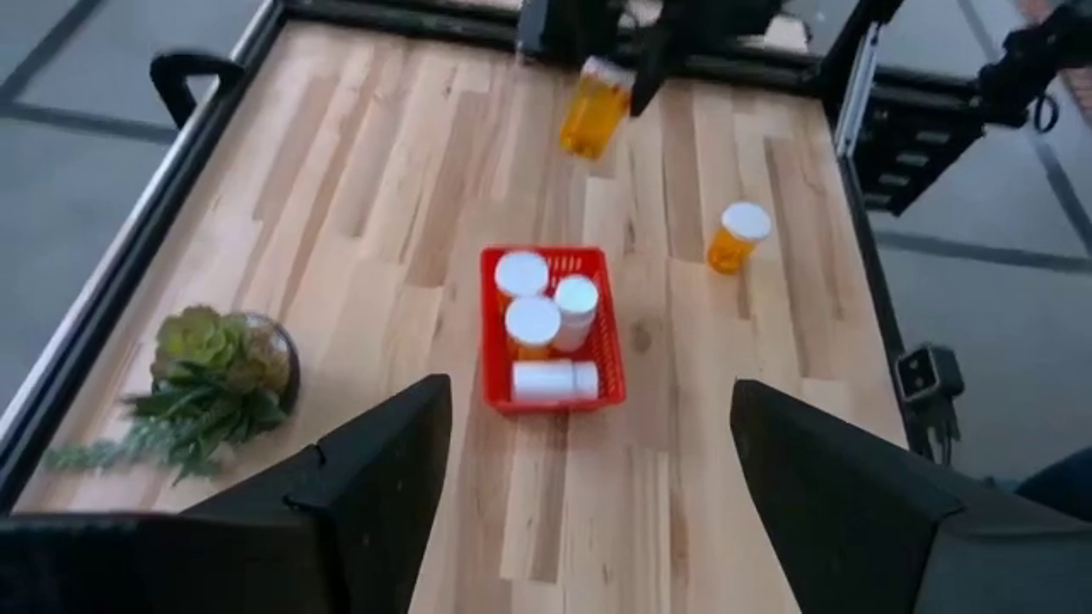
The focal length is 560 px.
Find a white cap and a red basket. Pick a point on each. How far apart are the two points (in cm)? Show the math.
White cap: at (744, 219), depth ≈ 54.2 cm
Red basket: at (570, 261), depth ≈ 50.9 cm
Difference in the image plane ≈ 17.8 cm
Depth difference = 54.2 − 50.9 = 3.3 cm
Distance = √(difference in the image plane² + depth difference²) = √(17.8² + 3.3²) = 18.1 cm
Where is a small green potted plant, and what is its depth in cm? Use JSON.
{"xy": [226, 367], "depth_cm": 37.5}
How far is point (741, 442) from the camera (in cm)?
10.6
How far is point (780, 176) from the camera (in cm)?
67.5
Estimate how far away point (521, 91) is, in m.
0.699
